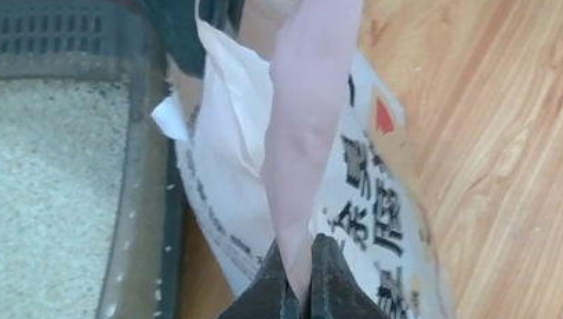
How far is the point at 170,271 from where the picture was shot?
1.201 feet

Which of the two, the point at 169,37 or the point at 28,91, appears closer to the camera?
the point at 169,37

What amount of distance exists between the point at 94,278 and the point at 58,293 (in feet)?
0.094

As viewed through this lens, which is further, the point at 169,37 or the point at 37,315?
the point at 37,315

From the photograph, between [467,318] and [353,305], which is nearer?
[353,305]

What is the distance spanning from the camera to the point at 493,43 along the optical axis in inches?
17.14

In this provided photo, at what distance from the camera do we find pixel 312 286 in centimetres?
10.7

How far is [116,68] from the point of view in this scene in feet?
1.327

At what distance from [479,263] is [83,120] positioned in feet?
1.031

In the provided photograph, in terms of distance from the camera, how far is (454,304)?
390 mm

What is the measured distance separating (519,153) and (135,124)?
25.9 centimetres

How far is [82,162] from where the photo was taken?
0.464m

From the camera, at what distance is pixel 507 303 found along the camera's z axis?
384 millimetres

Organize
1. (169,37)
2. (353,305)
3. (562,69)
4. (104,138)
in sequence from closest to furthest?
(353,305)
(169,37)
(562,69)
(104,138)

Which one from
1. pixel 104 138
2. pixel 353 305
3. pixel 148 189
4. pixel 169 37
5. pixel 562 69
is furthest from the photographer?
pixel 104 138

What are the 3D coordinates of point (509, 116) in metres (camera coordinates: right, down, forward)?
(0.163, -0.030, 0.418)

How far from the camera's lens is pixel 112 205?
45.1 cm

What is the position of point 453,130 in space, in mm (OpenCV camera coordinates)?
(123, -21, 423)

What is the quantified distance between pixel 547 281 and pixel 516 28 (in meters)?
0.185

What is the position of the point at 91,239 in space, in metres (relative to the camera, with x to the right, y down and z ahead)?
(-0.140, 0.059, 0.446)

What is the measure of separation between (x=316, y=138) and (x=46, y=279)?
36.1 cm

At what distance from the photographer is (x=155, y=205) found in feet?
1.207

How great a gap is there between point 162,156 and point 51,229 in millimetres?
134
